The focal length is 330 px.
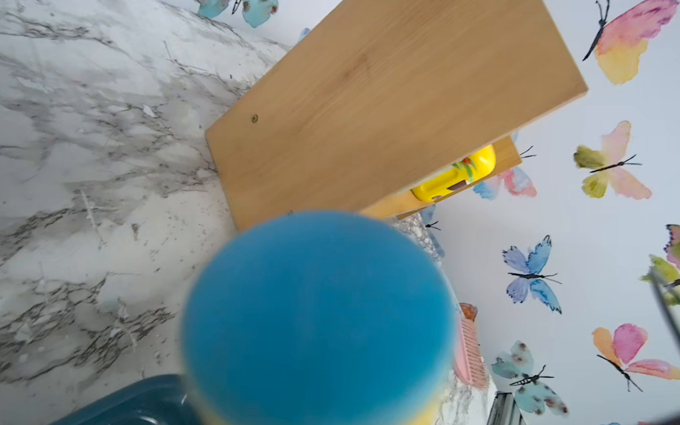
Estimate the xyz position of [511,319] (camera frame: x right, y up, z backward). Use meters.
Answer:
(0.350, -0.207, -0.692)

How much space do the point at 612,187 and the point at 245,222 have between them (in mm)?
604

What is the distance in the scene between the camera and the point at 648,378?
0.586 meters

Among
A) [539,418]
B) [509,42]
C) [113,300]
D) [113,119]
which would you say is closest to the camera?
[509,42]

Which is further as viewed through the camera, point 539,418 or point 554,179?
point 539,418

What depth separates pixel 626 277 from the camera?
581 mm

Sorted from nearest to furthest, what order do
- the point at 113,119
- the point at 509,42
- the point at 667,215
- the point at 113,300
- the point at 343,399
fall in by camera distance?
the point at 343,399, the point at 509,42, the point at 113,300, the point at 113,119, the point at 667,215

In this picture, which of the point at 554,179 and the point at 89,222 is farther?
the point at 554,179

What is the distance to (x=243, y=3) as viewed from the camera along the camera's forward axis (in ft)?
1.501

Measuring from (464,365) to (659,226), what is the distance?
376 mm

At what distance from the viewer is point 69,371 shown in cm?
20.1

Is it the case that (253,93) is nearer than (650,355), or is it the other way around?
(253,93)

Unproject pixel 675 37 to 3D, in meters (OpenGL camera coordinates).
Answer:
(0.492, 0.241, -0.509)

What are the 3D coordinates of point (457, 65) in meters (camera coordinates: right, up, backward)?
(0.079, 0.093, -0.227)

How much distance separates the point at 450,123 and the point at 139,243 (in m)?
0.256

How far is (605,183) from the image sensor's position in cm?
57.7

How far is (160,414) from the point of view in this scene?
0.737ft

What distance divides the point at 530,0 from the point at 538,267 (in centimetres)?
56.2

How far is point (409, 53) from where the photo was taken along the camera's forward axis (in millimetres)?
241

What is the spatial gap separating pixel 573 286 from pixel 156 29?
2.479ft

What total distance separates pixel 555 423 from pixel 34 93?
93.1 cm

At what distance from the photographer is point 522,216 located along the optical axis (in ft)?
2.137

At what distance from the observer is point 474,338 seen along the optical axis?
2.280 ft
